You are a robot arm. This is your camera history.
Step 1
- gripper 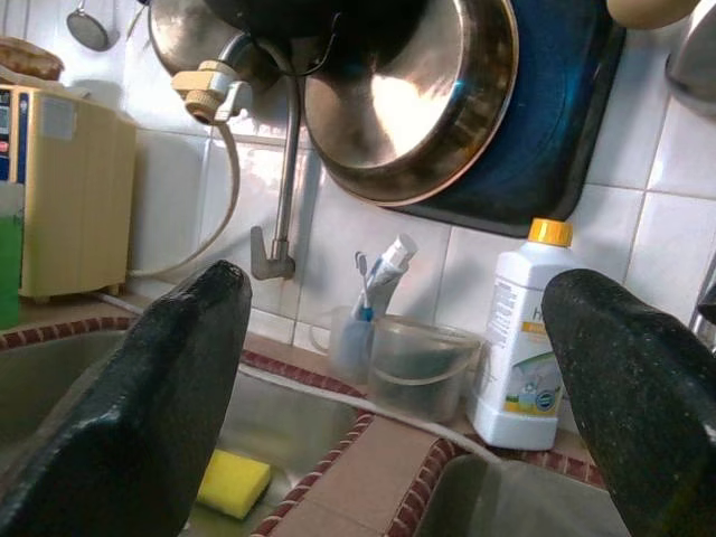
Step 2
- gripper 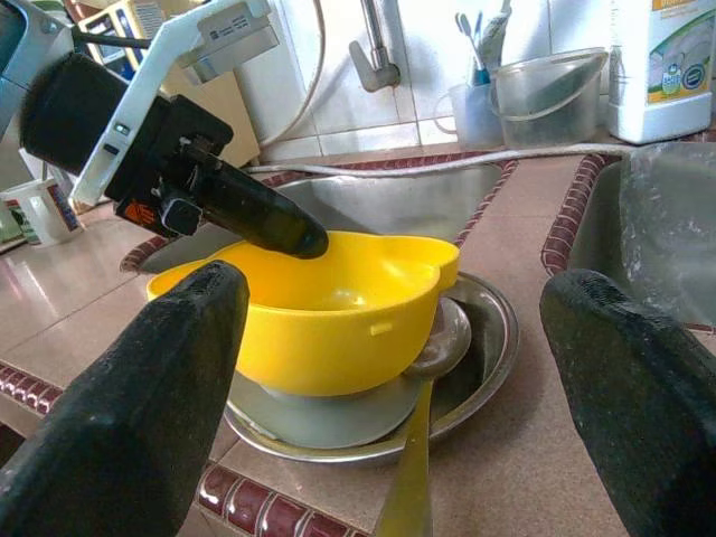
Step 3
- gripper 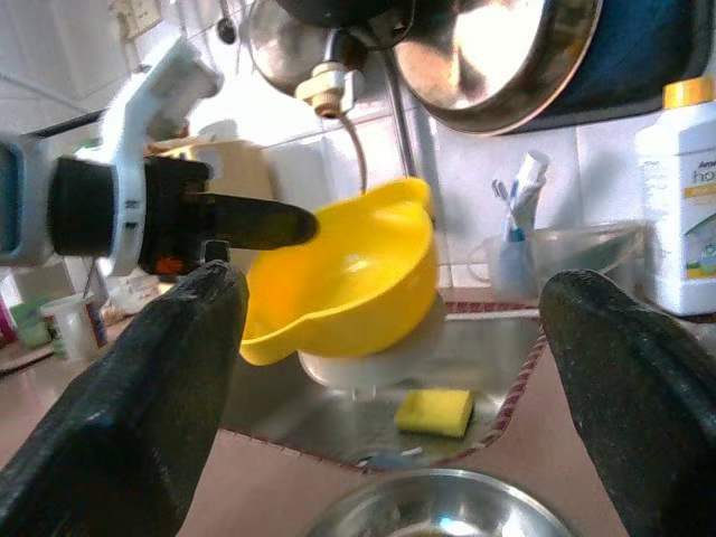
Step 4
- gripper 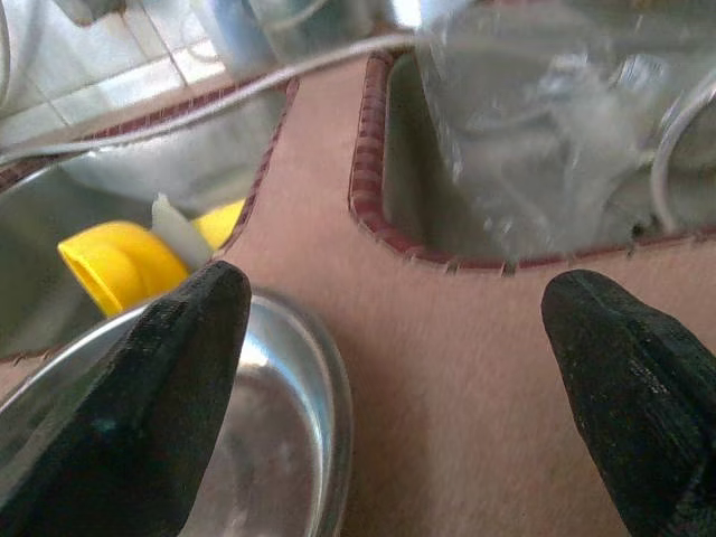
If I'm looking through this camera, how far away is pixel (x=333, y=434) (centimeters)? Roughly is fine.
About 11 centimetres from the camera.
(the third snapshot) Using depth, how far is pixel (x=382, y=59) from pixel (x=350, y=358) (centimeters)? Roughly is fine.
About 51 centimetres apart.
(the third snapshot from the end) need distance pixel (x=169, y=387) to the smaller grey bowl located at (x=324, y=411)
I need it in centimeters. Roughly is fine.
14 centimetres or so.
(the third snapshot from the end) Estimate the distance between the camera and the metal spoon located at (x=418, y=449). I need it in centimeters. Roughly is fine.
Estimated at 15 centimetres.
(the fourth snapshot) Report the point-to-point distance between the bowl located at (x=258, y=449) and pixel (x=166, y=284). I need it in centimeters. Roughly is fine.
They're about 14 centimetres apart.
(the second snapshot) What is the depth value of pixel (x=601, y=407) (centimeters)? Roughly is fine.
Its depth is about 8 centimetres.
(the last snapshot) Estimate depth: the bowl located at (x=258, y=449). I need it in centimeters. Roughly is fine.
Looks like 14 centimetres.
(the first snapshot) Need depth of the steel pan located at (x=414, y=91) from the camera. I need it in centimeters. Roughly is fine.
I'd say 44 centimetres.
